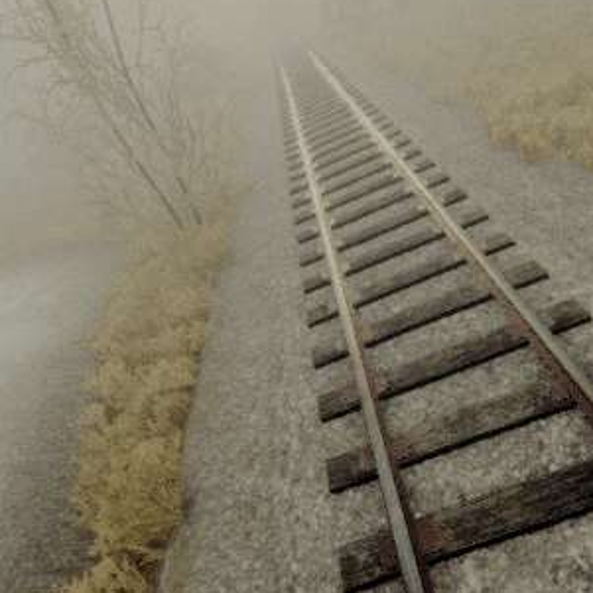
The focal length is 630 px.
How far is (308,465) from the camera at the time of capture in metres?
5.15

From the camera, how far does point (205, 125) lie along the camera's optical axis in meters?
29.4

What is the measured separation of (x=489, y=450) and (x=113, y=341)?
829cm

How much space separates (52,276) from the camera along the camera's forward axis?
1914cm

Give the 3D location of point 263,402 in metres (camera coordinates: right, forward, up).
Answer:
(-0.35, 6.67, -1.17)

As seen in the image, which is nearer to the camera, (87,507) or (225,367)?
(87,507)

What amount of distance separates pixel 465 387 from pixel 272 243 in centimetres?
639

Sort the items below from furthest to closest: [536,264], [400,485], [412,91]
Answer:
[412,91] → [536,264] → [400,485]

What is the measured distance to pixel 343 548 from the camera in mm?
4066

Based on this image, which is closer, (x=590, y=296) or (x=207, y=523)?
(x=207, y=523)

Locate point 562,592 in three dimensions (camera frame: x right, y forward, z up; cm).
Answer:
(148, 319, -164)

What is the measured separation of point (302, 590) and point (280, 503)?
106 centimetres

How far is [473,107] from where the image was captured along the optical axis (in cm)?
1455

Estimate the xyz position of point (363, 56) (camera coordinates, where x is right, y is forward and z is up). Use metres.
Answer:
(2.82, 27.70, 9.39)

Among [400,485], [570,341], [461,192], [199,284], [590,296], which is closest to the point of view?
[400,485]

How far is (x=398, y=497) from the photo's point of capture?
405 cm

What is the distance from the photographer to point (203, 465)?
6.13 metres

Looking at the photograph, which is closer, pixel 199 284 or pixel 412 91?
pixel 199 284

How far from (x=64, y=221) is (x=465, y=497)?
887 inches

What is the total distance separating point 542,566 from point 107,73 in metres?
12.3

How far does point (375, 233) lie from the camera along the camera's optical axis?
9.08 metres

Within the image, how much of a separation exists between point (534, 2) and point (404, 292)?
18.3 meters
